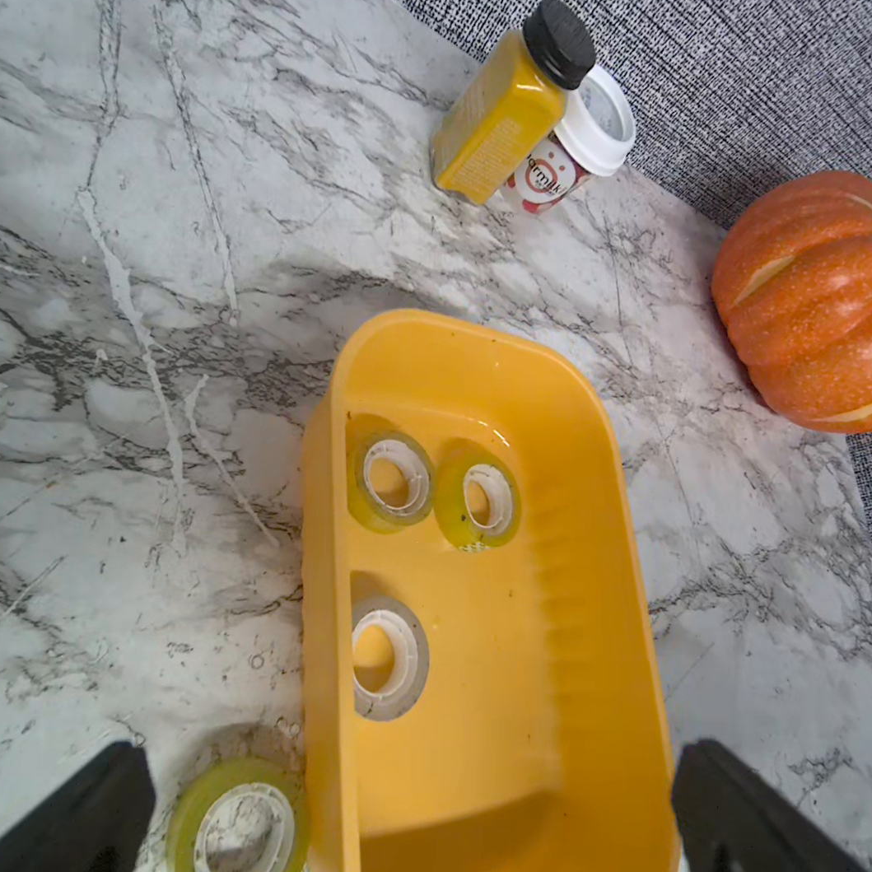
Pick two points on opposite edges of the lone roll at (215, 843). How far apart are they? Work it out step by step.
Real size ≈ 4.6 cm
Edge pixels: (167, 844), (303, 842)
Size in the image = √((303 − 167)² + (844 − 842)²) = 136 px
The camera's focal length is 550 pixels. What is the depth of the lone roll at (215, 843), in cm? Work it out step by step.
Depth = focal length × real size ÷ size in the image = 550 × 4.6 ÷ 136 = 18.6 cm
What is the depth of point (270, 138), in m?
0.30
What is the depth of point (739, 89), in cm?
48.7
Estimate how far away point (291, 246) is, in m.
0.28
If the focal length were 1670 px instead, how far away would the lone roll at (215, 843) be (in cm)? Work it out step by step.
Depth = focal length × real size ÷ size in the image = 1670 × 4.6 ÷ 136 = 56.5 cm
